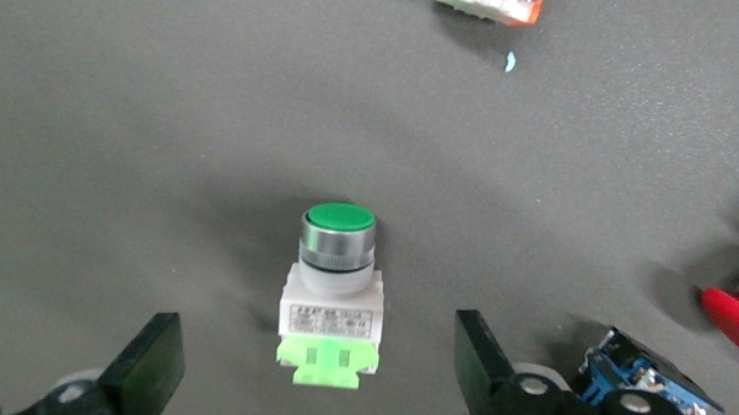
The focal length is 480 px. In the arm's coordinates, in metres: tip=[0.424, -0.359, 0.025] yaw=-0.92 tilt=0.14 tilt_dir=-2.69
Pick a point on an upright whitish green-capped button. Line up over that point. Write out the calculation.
Upright whitish green-capped button: pixel (334, 287)
Going straight down, the gripper lands at: (321, 336)
Error right in the image ≈ 0.006 m
Error up in the image ≈ 0.017 m
Image right, in the arm's axes = (cos(yaw), sin(yaw)) = (cos(-0.92), sin(-0.92)) = (0.606, -0.796)
Image up, in the arm's axes = (-sin(yaw), cos(yaw)) = (0.796, 0.606)
Move = error right × image right + error up × image up = 0.006 × (0.606, -0.796) + 0.017 × (0.796, 0.606) = (0.017, 0.006) m
New position = tip + move = (0.424, -0.359) + (0.017, 0.006) = (0.441, -0.353) m
Distance to move = √(0.017² + 0.006²) = 0.018 m
Lined up before moving (within 0.02 m)? 0.018 < 0.02, so yes
